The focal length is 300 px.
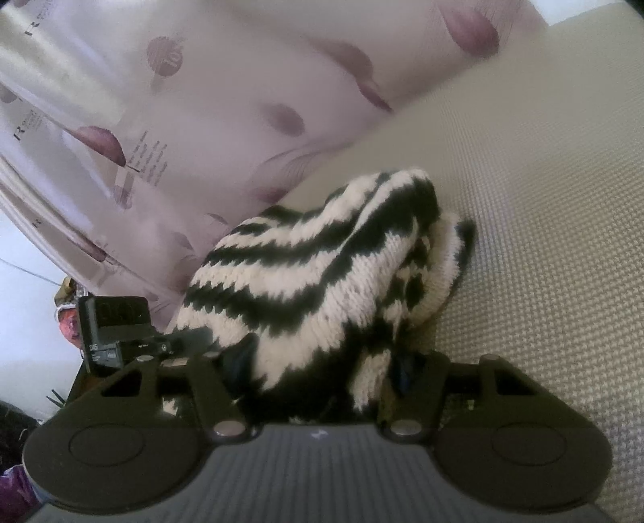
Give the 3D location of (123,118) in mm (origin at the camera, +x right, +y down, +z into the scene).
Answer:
(-349, -260, 410)

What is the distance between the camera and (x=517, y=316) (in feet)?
0.327

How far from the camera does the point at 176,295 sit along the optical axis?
0.942 meters

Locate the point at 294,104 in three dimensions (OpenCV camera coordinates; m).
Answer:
(-0.033, -0.228, 0.388)

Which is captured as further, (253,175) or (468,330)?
(253,175)

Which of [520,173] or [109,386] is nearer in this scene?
[109,386]

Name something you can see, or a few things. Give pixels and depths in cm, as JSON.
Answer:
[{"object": "cushion", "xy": [543, 241], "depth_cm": 10.6}]

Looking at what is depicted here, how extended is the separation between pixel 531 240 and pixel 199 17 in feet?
1.502

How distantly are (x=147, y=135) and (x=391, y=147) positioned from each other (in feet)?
1.379

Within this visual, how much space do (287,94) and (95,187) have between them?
649 mm

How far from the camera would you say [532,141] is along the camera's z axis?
138 mm

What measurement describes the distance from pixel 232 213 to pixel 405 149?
1.356 ft

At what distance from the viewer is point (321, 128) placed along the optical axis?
1.352 feet

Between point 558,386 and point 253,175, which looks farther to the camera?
point 253,175

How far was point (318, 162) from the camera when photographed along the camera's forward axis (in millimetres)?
462

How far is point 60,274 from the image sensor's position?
105.0cm

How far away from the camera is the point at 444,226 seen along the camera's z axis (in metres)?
0.140

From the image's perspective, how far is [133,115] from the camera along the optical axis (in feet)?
1.345
